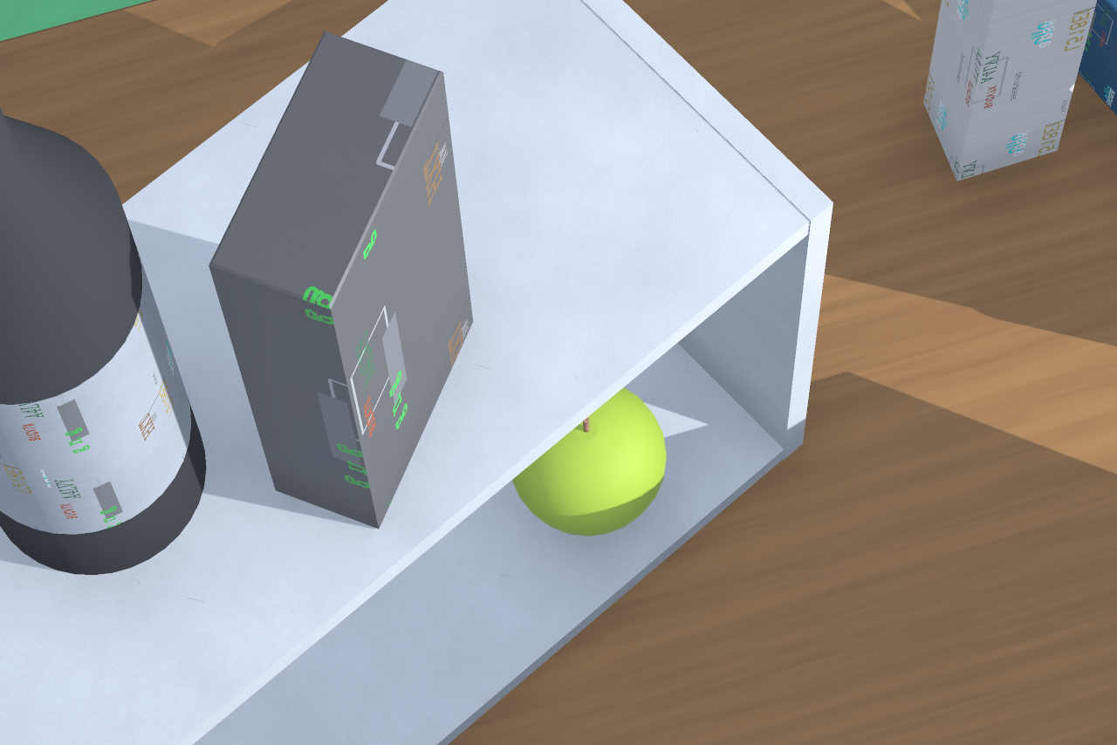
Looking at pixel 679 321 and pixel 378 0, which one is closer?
pixel 679 321

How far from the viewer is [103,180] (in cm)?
90.7

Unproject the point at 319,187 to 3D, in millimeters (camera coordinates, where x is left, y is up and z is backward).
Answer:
(70, 54, -915)

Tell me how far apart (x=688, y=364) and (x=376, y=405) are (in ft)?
1.14

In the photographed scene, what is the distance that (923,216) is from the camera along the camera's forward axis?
4.474ft

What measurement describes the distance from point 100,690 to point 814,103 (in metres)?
0.49

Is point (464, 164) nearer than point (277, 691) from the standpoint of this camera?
Yes

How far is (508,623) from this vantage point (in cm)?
128.2

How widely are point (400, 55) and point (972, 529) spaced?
1.110ft

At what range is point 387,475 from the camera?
3.444ft

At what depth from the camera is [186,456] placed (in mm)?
1038

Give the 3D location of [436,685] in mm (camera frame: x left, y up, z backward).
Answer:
(50, -128, -1272)

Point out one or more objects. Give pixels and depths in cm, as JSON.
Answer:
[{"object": "box", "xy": [348, 277], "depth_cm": 90.7}]

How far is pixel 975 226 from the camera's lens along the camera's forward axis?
136.1 cm

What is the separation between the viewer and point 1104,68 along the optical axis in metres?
1.36

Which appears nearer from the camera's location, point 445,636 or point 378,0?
point 445,636

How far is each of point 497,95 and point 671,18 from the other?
290mm

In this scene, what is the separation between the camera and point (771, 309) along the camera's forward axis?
1205 millimetres
